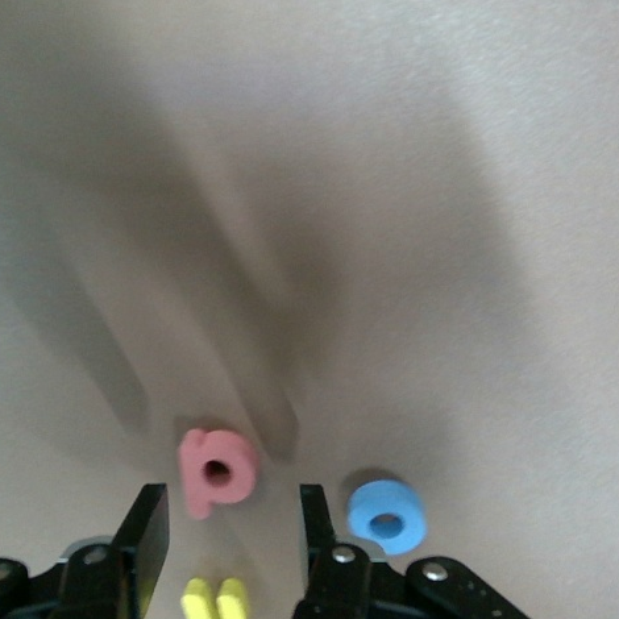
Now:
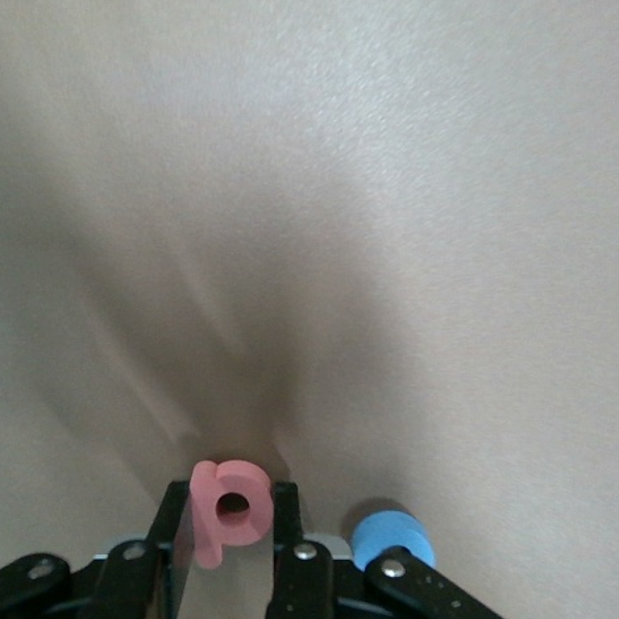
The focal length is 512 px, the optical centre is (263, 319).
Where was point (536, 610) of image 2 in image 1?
[529, 576]
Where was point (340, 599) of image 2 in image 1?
on the gripper
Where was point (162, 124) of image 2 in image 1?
[151, 111]
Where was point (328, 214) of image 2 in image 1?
[320, 199]
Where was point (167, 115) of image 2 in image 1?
[156, 102]
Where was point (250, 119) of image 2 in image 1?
[238, 103]
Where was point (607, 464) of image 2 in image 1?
[610, 450]
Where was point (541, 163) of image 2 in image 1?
[551, 143]
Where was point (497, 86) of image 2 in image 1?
[503, 57]
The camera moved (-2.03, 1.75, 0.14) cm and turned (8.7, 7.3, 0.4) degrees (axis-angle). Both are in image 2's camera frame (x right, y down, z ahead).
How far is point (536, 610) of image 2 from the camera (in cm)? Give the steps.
Same point in image 1: (529, 576)
Lens distortion: small
With the camera's turn undone = (529, 576) rotated by (-8.7, -7.3, -0.4) degrees = (473, 661)
Disparity in x = 473 - 536 = -63 px
Pixels from centre = 473 - 263 = 210 px
Depth = (focal length · move right - pixels from centre · move ahead) / disparity = (512 · (-2.03) - 210 · 0.14) / (-63) = (-1039.36 - 29.4) / (-63) = -1068.76 / (-63) = 17.0 cm
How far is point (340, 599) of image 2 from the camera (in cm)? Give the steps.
Same point in image 1: it moves with the camera, so can't triangulate
Depth ≈ 10.6 cm
